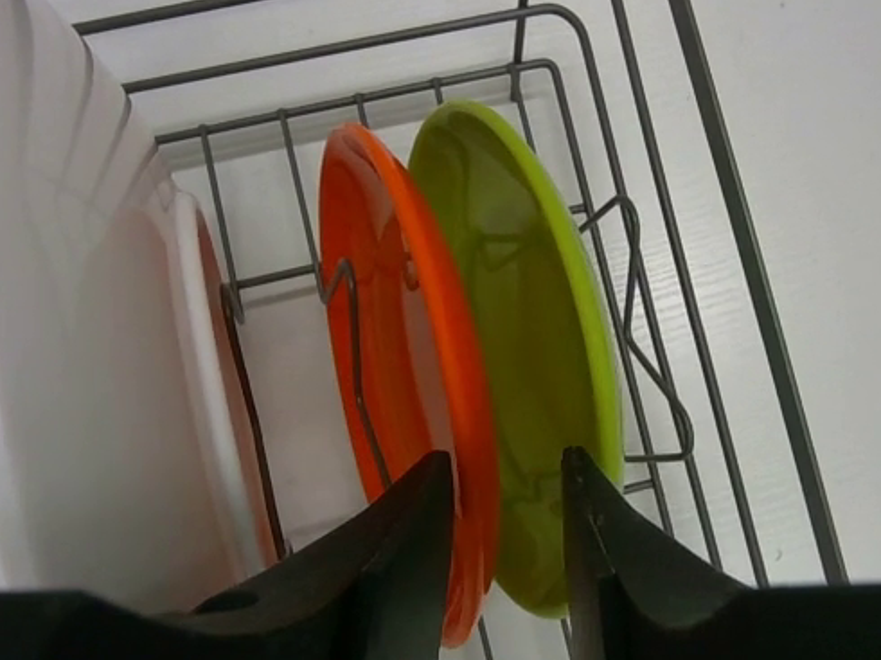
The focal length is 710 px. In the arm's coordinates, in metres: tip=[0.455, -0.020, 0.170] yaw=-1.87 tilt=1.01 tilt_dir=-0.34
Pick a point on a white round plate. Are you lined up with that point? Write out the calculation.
White round plate: pixel (40, 277)
Where the gripper would land if it went straight down: (507, 463)
Gap right in the picture ≈ -0.065 m
Gap up in the picture ≈ 0.025 m
Picture right, in the arm's axes = (cos(yaw), sin(yaw)) = (cos(-1.87), sin(-1.87)) = (-0.295, -0.956)
Picture up, in the arm's axes = (-sin(yaw), cos(yaw)) = (0.956, -0.295)
Move = gap right × picture right + gap up × picture up = -0.065 × (-0.295, -0.956) + 0.025 × (0.956, -0.295) = (0.043, 0.055) m
New position = tip + move = (0.455, -0.020) + (0.043, 0.055) = (0.498, 0.035) m
Length of the move = √(0.043² + 0.055²) = 0.070 m
Lined up (within 0.02 m)? 0.070 ≥ 0.02, so no
